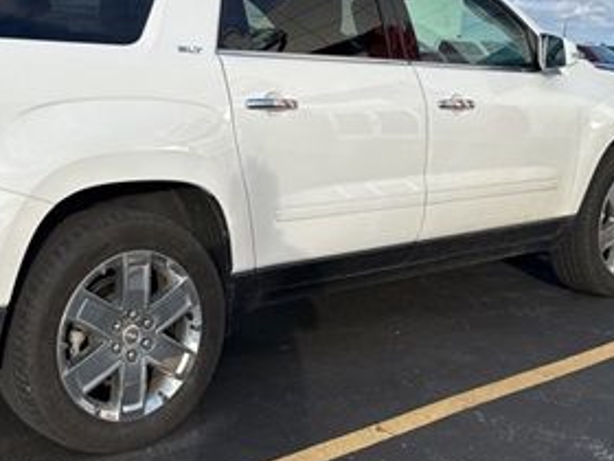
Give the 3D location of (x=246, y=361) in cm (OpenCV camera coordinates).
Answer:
(-28, 60, 477)

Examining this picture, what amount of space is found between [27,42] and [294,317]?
102 inches

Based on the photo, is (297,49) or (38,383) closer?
(38,383)

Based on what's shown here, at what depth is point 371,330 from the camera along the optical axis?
17.4 ft

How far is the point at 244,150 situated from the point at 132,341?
0.82 m

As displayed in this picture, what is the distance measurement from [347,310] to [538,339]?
1.01 m

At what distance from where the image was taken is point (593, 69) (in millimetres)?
5886

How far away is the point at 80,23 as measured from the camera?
345 cm

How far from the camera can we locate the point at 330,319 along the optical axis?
545cm

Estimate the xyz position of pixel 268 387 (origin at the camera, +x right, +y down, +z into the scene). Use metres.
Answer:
(-0.17, 0.67, 4.44)

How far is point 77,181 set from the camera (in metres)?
3.36

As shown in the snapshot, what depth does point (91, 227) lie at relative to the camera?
3.47 meters

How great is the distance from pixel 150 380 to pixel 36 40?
1310 millimetres

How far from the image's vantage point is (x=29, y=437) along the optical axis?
382 cm

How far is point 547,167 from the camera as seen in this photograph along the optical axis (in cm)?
544

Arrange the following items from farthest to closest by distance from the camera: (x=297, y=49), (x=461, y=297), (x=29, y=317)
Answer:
(x=461, y=297)
(x=297, y=49)
(x=29, y=317)

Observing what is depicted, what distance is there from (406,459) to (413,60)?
1808 millimetres

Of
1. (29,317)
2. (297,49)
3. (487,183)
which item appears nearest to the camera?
(29,317)

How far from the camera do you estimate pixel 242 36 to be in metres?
3.93

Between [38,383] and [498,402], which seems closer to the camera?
[38,383]

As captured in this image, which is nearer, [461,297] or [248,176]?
[248,176]

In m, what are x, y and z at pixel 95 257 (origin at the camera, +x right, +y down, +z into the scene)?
(-0.72, 0.09, 3.47)

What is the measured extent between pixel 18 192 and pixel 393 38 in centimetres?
201
